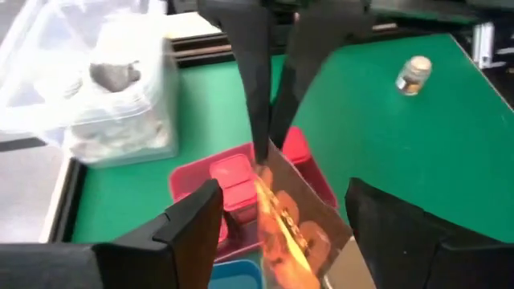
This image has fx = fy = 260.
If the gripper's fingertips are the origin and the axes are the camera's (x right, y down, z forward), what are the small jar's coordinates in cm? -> (25.1, -14.7, 31.9)
